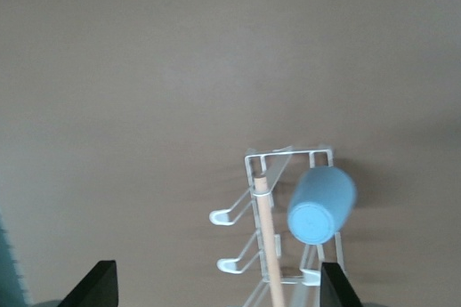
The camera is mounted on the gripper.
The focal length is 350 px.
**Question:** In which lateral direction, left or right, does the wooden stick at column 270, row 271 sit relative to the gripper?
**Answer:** Right.

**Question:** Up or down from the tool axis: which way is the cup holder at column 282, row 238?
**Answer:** Down.

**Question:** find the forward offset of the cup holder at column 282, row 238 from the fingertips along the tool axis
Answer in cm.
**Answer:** Roughly 40.6 centimeters.

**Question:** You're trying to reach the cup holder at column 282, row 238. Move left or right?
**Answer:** Right.

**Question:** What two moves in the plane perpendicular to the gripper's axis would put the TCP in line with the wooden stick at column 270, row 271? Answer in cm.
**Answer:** 4.5 centimeters right, 9.7 centimeters down.

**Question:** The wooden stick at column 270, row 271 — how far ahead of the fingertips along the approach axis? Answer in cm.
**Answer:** Roughly 22.9 centimeters.

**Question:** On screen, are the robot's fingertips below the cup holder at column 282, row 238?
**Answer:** Yes.

